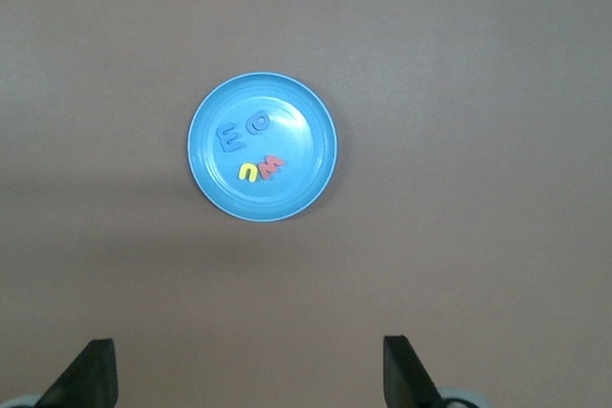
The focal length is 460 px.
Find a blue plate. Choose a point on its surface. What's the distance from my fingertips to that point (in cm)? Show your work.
Where the fingertips would meet: pixel (250, 342), depth ~ 16.4 cm
Blue plate: pixel (263, 141), depth ~ 61.5 cm
Ahead = object depth - fingertip depth = 61.5 - 16.4 = 45.1 cm
Right of the fingertips ~ -1.2 cm
Down from the fingertips ~ -10.9 cm
Total distance = sqrt(ahead**2 + right**2 + down**2) = sqrt(45.1**2 + (-1.2)**2 + (-10.9)**2) = 46.4 cm
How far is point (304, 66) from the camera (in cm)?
60.9
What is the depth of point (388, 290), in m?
0.64
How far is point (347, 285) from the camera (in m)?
0.64
